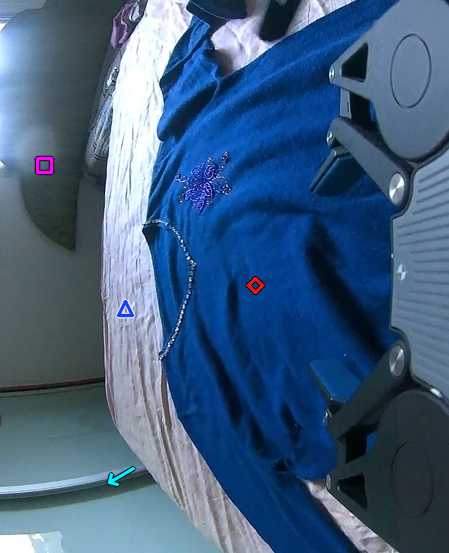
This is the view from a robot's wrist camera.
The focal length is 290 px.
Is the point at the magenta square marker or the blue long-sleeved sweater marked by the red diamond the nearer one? the blue long-sleeved sweater marked by the red diamond
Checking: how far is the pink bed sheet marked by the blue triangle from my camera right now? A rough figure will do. ~560 millimeters
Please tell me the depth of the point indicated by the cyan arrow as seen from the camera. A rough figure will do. ~755 millimeters
